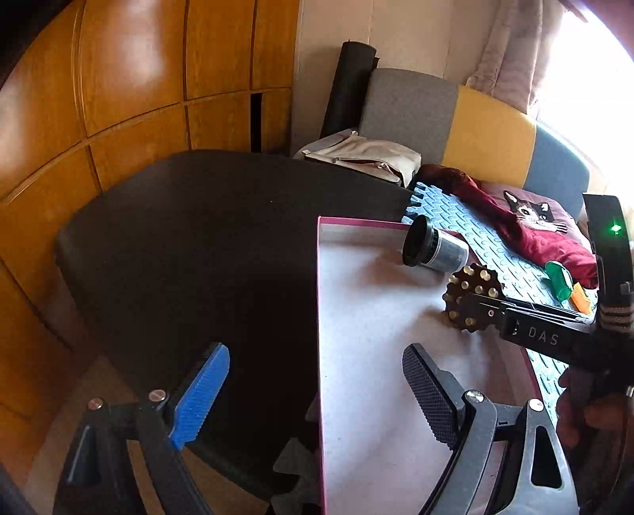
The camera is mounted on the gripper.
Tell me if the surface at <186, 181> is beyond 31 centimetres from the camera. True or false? true
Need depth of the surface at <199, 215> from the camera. Depth: 34.2 centimetres.
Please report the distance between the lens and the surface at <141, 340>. Approximately 18.7 centimetres.
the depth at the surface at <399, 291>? It's about 23.2 centimetres away.
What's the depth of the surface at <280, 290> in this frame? I'd estimate 24.1 centimetres.
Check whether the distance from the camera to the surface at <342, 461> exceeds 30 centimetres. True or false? false
